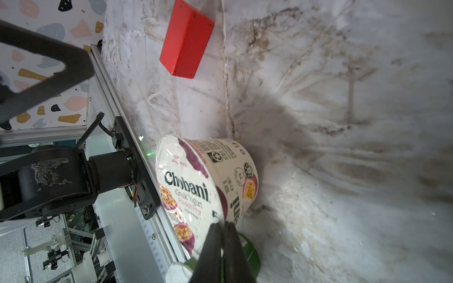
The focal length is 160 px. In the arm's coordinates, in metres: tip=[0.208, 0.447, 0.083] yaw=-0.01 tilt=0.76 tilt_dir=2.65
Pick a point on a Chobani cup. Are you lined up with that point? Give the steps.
Chobani cup: pixel (205, 170)
Spot straight below the gripper: (253, 207)
Error right in the image ≈ -0.009 m
Error up in the image ≈ 0.035 m
Image right, in the arm's axes = (cos(yaw), sin(yaw)) = (cos(-0.01), sin(-0.01)) = (1.000, -0.010)
Image up, in the arm's axes = (-sin(yaw), cos(yaw)) = (0.010, 1.000)
Move = error right × image right + error up × image up = -0.009 × (1.000, -0.010) + 0.035 × (0.010, 1.000) = (-0.009, 0.035) m
Target = tip + move = (0.208, 0.447) + (-0.009, 0.035) = (0.199, 0.482) m
Length of the move = √((-0.009)² + 0.035²) = 0.036 m
Lined up (within 0.02 m)? 0.036 ≥ 0.02, so no
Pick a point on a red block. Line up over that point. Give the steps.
Red block: pixel (191, 27)
Spot straight below the gripper: (253, 207)
Error right in the image ≈ -0.066 m
Error up in the image ≈ 0.138 m
Image right, in the arm's axes = (cos(yaw), sin(yaw)) = (cos(-0.01), sin(-0.01)) = (1.000, -0.010)
Image up, in the arm's axes = (-sin(yaw), cos(yaw)) = (0.010, 1.000)
Move = error right × image right + error up × image up = -0.066 × (1.000, -0.010) + 0.138 × (0.010, 1.000) = (-0.065, 0.139) m
Target = tip + move = (0.208, 0.447) + (-0.065, 0.139) = (0.143, 0.586) m
Length of the move = √((-0.065)² + 0.139²) = 0.153 m
Lined up before moving (within 0.02 m)? 0.153 ≥ 0.02, so no
